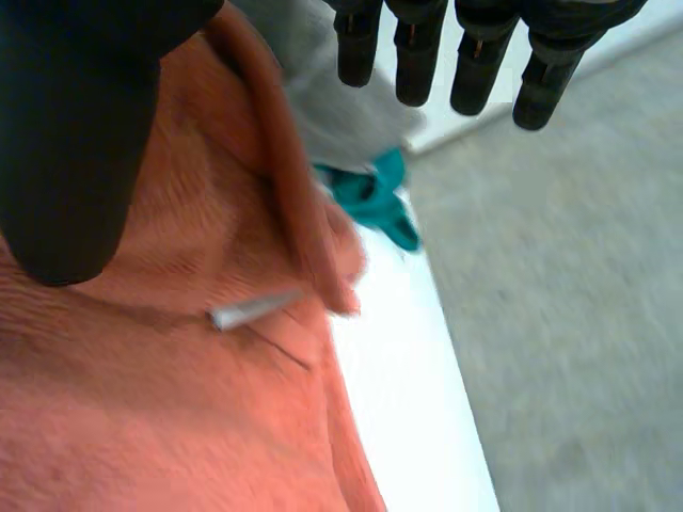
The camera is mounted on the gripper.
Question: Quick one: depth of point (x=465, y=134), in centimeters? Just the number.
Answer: 84.6

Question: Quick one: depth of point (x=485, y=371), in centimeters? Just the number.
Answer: 62.5

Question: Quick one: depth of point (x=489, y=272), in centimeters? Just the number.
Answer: 69.0

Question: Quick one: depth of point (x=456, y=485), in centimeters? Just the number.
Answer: 42.3

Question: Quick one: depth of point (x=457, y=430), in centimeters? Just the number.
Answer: 50.3

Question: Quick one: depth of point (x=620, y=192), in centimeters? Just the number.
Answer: 63.4

